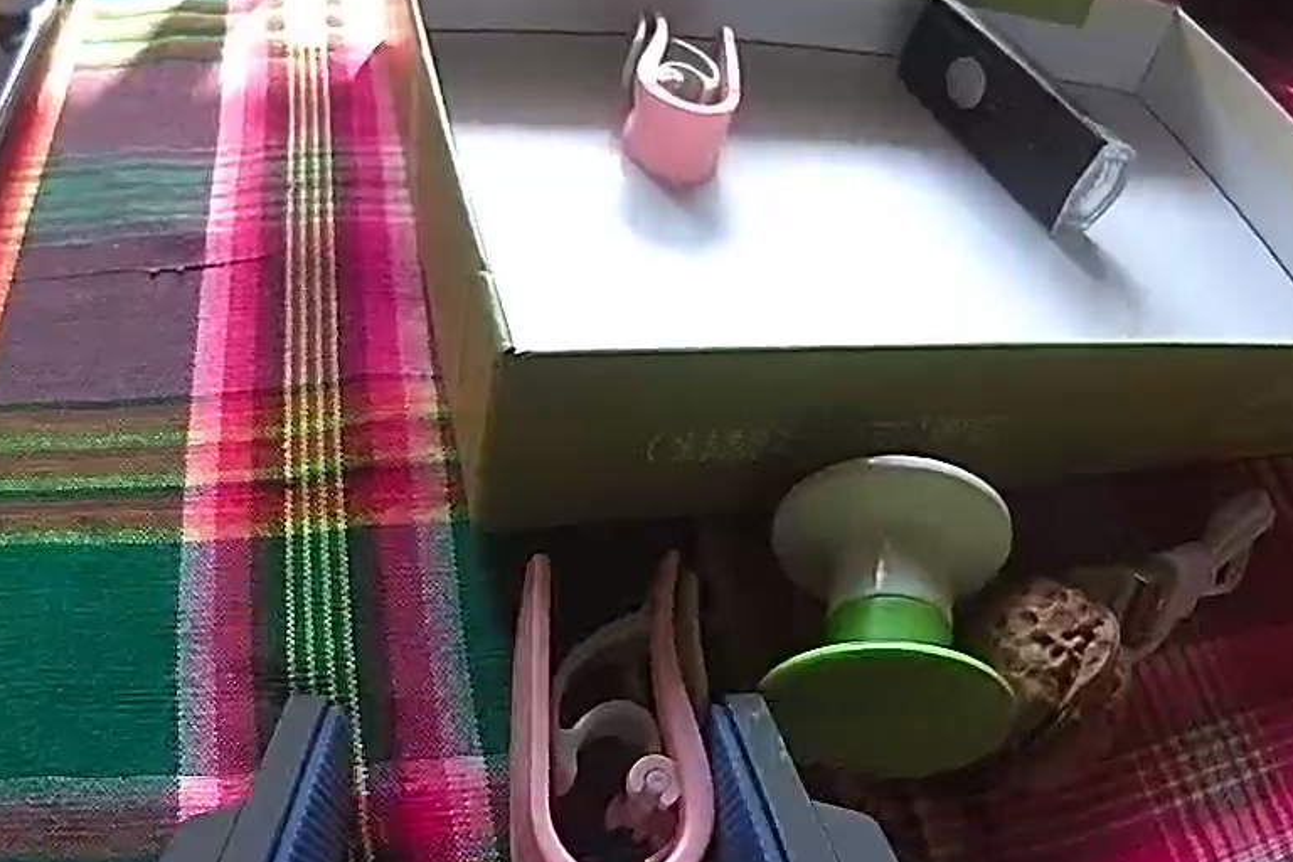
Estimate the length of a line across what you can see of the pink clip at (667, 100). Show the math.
True span: about 2.2 cm
Endpoints: (627, 92), (735, 114)
Span in the image = sqrt((735 - 627)^2 + (114 - 92)^2) = 110 px
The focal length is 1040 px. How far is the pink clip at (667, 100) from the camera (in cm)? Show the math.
Depth = focal length * true span / span in the image = 1040 * 2.2 / 110 = 20.8 cm
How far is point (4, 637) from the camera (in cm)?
12.9
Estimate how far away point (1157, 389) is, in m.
0.150
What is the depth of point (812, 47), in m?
0.251
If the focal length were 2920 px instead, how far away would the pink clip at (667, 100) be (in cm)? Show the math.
Depth = focal length * true span / span in the image = 2920 * 2.2 / 110 = 58.4 cm
